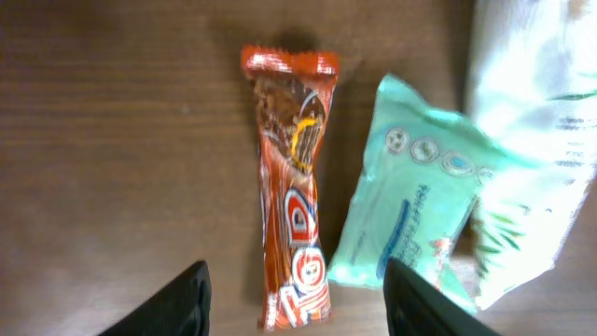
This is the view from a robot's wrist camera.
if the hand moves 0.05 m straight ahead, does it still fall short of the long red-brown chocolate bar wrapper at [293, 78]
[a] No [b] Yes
[b]
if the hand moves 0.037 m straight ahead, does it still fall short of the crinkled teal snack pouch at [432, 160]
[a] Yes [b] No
[a]
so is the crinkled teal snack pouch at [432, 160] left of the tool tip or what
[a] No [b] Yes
[a]
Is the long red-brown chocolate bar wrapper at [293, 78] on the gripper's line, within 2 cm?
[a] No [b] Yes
[a]
